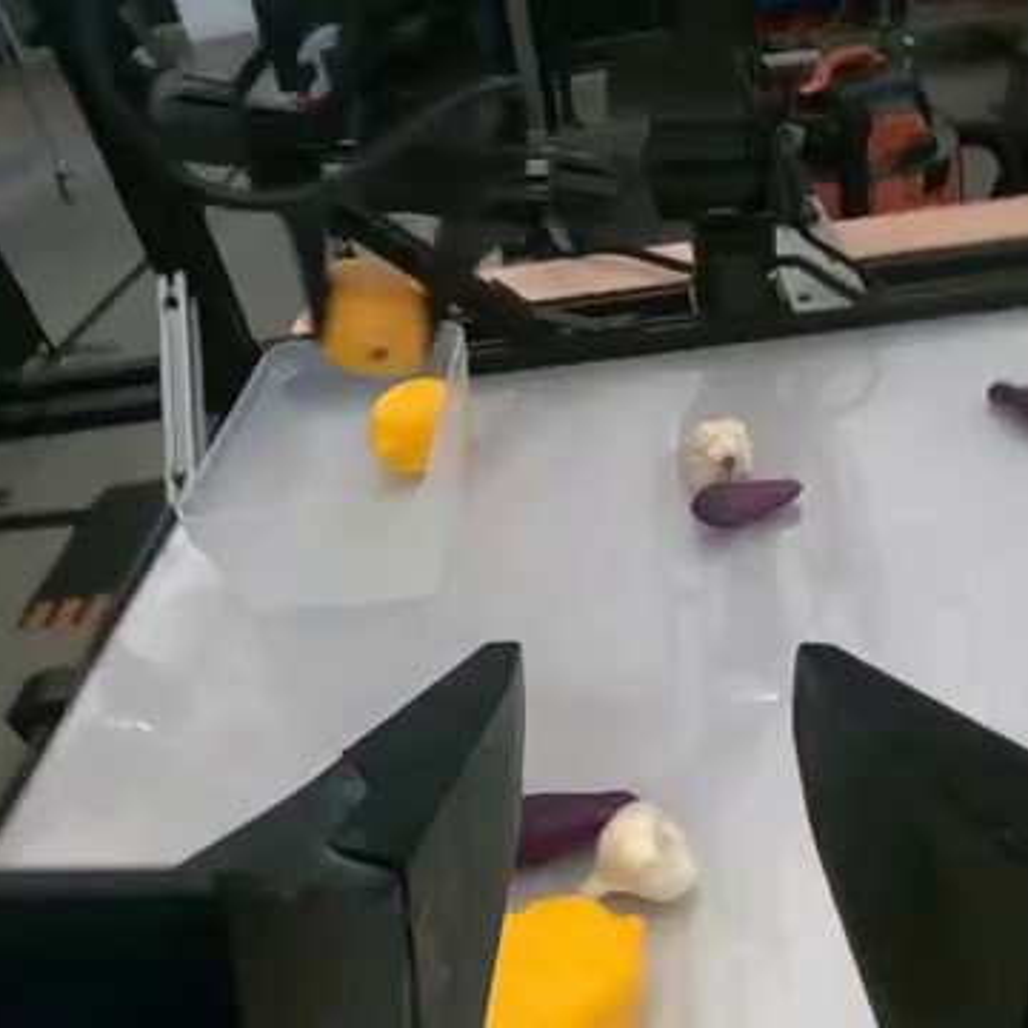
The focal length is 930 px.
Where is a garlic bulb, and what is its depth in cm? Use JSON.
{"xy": [643, 869], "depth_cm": 31.4}
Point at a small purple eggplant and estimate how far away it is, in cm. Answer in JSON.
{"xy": [738, 501], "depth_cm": 47.3}
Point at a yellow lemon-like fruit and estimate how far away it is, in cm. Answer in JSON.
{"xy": [404, 418], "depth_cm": 52.2}
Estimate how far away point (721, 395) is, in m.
0.582
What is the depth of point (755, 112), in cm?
51.9
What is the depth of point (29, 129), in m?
4.070
